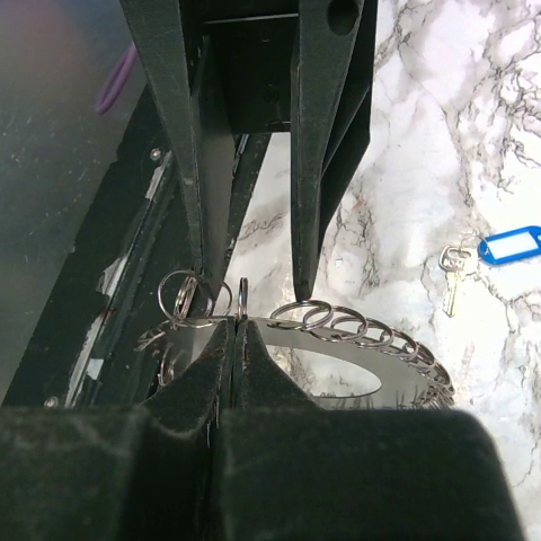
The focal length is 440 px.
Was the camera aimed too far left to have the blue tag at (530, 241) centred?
Yes

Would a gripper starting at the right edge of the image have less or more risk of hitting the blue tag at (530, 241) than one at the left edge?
More

